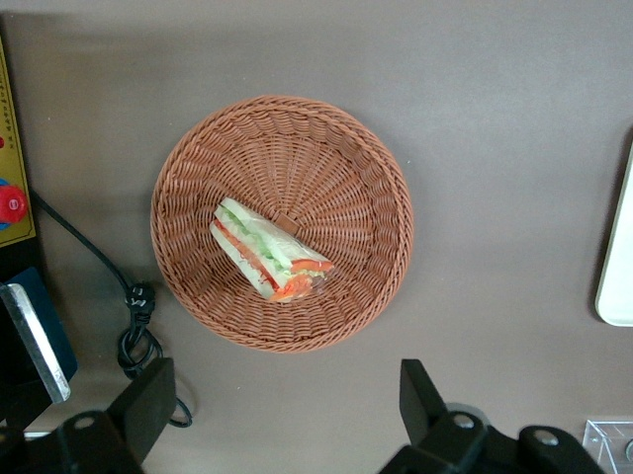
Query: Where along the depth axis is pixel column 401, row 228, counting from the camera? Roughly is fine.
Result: 418 millimeters
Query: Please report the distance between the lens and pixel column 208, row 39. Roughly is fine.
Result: 428 millimeters
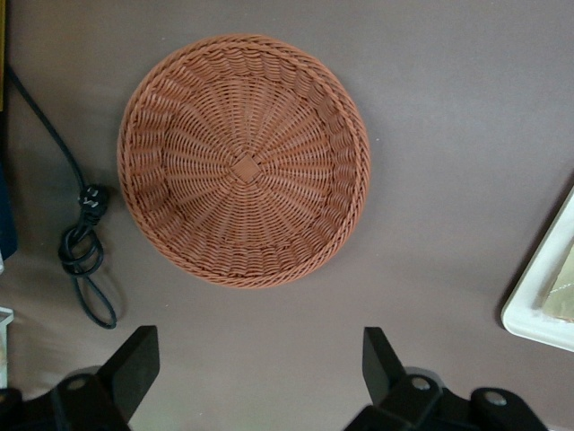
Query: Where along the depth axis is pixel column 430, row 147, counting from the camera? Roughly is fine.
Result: 433 millimeters
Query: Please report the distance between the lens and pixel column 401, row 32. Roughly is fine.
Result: 396 millimeters
